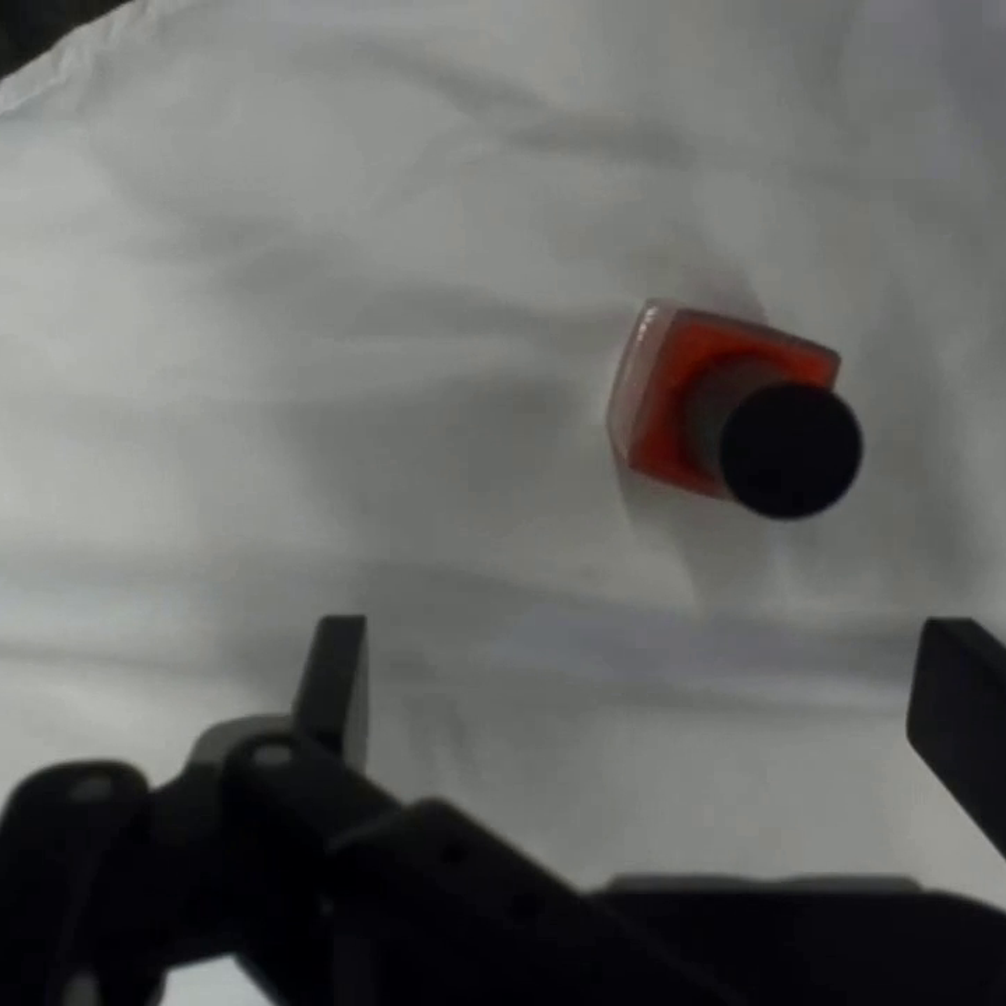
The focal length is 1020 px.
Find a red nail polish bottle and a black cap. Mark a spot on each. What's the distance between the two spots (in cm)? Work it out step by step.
Red nail polish bottle: at (734, 424), depth ≈ 12.5 cm
Black cap: at (790, 435), depth ≈ 12.3 cm
Offset in the image plane ≈ 0.7 cm
Depth offset = 12.5 - 12.3 = 0.2 cm
Straight-line distance = √(offset in the image plane² + depth offset²) = √(0.7² + 0.2²) = 0.7 cm
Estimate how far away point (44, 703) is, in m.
0.227
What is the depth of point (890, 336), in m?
0.193
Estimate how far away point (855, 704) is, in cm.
21.1
